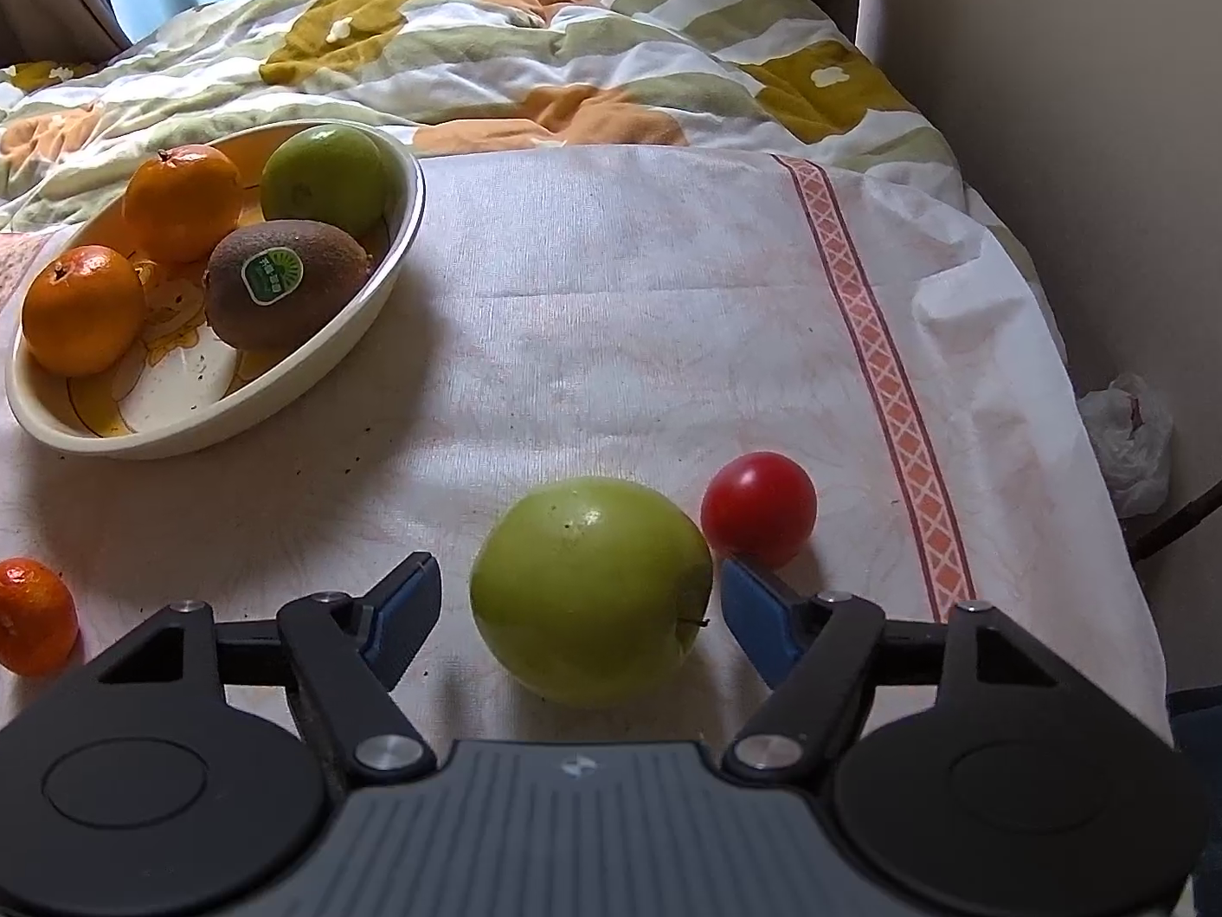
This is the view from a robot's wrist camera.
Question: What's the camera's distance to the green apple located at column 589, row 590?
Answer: 111 mm

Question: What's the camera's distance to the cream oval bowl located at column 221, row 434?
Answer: 188 mm

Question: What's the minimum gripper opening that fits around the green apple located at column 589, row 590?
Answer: 45 mm

